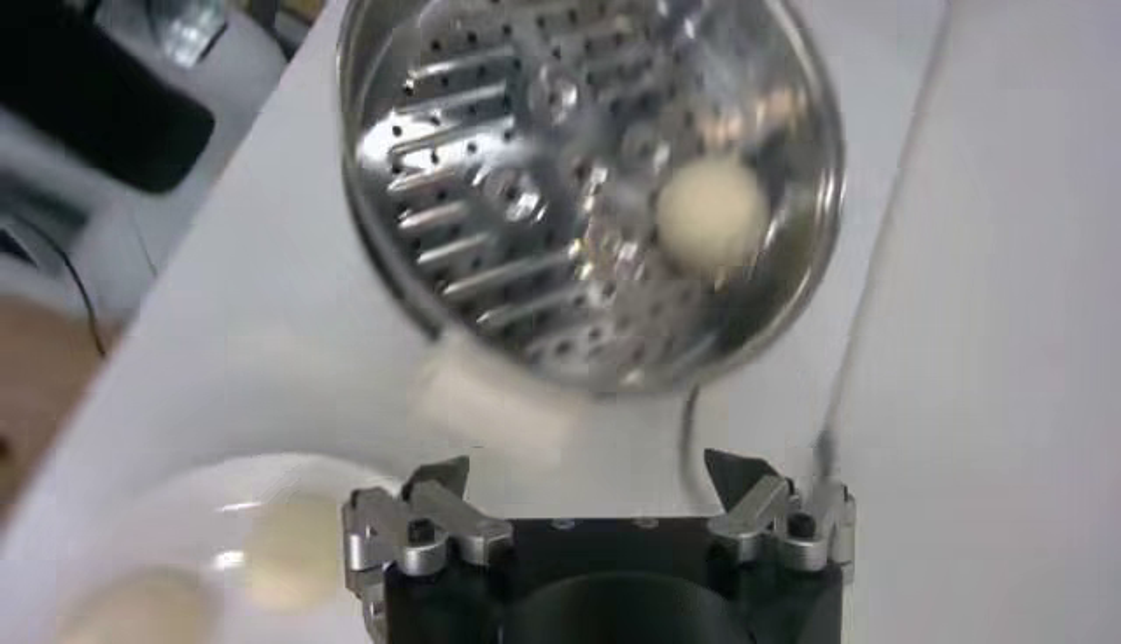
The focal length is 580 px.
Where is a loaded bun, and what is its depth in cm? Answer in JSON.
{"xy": [710, 210], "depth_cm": 36.0}
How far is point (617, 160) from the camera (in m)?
0.384
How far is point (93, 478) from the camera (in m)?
0.408
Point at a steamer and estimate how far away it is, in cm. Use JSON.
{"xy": [587, 184], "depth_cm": 37.8}
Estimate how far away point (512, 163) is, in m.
0.366
